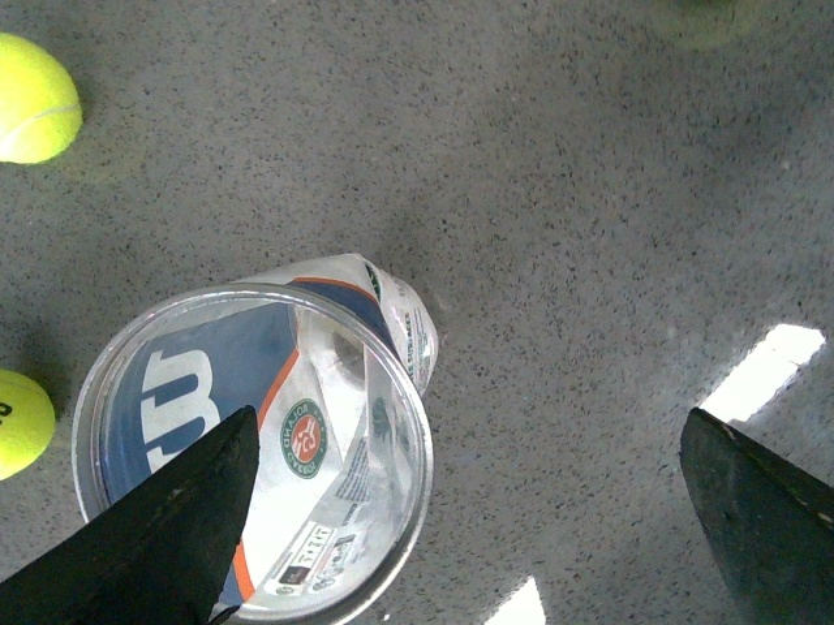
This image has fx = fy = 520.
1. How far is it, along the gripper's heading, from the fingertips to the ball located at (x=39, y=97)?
approximately 231 mm
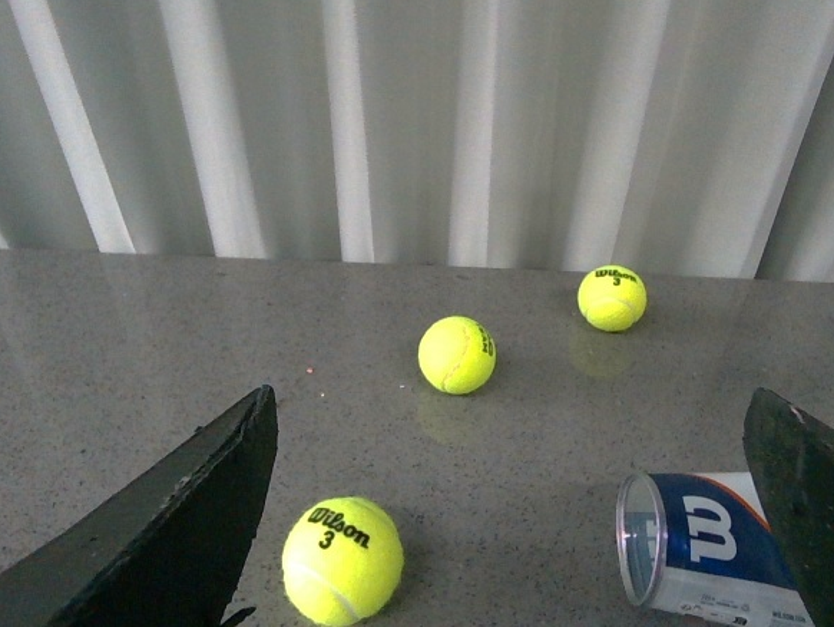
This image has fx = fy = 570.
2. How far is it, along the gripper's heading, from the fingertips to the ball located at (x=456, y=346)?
approximately 316 mm
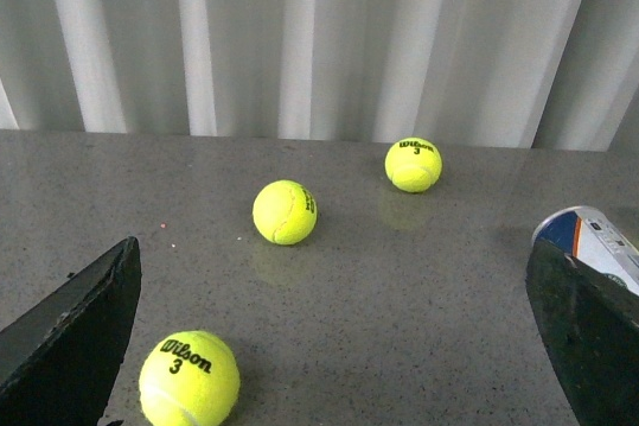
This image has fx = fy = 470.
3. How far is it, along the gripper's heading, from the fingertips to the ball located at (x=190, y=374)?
approximately 118 mm
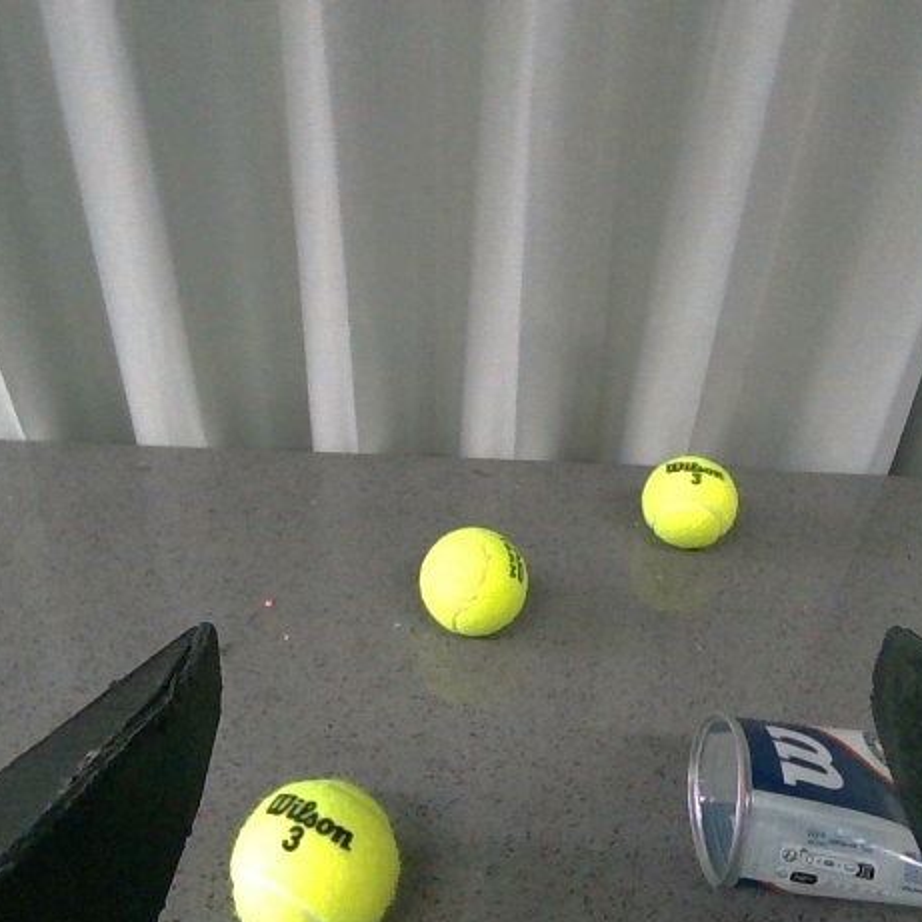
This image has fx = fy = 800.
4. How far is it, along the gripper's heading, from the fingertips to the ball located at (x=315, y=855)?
approximately 119 mm
